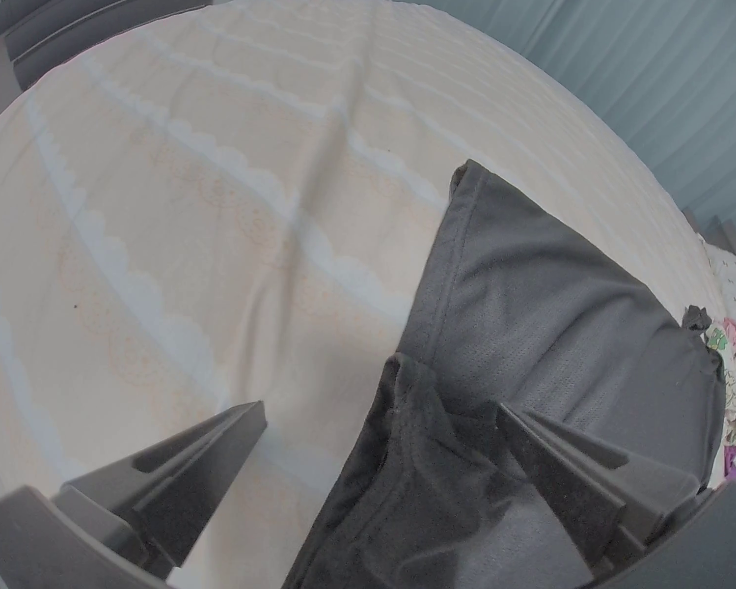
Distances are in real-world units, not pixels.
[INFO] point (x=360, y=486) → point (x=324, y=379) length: 4 centimeters
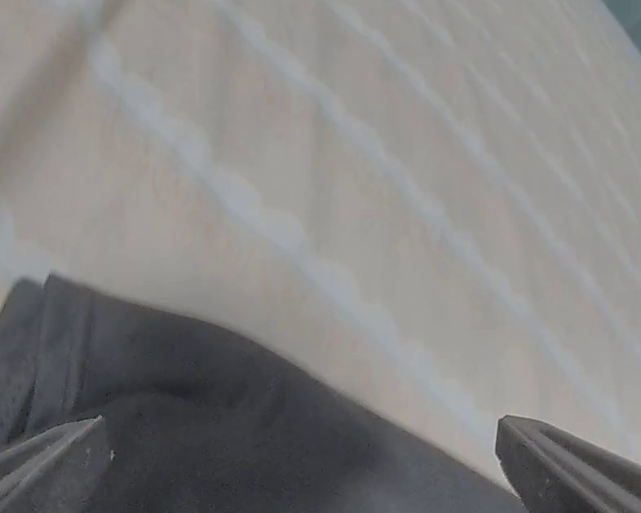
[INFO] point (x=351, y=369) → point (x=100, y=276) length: 10 centimeters
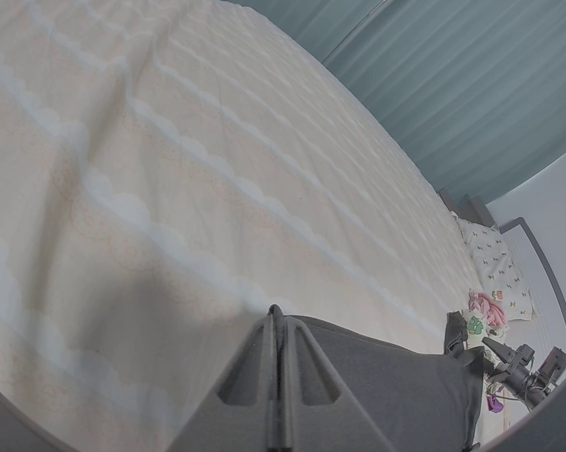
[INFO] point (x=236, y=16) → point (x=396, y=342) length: 84 centimeters
